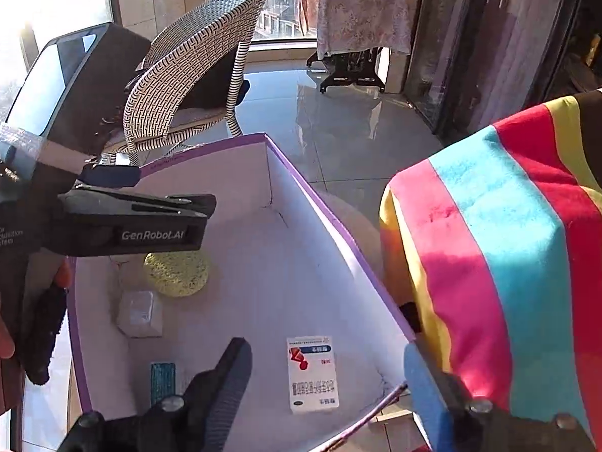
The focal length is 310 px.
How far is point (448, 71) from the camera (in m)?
1.074
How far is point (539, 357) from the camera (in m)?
0.146
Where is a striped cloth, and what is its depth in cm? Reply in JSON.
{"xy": [550, 277], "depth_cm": 15.1}
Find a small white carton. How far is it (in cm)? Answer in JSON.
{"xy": [139, 312], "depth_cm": 28.8}
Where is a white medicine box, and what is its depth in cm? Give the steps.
Position in the image: (314, 375)
Opposite edges: (288, 375), (336, 372)
Size in pixels = √((336 - 288)² + (375 - 372)²) = 48 px
True size ≈ 4.2 cm
Depth = focal length × true size / size in pixels = 310 × 4.2 / 48 = 27.1 cm
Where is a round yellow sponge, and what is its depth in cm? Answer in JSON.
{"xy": [176, 273], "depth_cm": 32.7}
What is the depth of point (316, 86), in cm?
165.2
